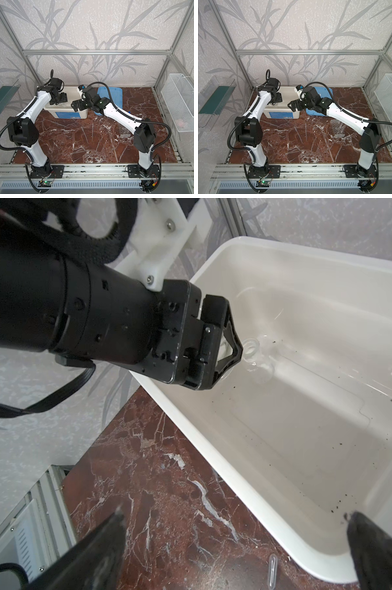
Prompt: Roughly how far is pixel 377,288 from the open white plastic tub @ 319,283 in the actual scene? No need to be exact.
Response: 3 inches

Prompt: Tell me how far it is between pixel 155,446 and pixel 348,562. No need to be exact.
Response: 15 inches

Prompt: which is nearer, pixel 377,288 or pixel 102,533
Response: Pixel 102,533

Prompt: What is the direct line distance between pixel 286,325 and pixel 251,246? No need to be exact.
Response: 5 inches

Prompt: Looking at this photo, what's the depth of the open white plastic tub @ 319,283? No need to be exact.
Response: 10 inches

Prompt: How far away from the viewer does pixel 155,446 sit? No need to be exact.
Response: 18 inches

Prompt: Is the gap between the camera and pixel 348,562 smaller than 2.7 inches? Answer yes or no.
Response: No

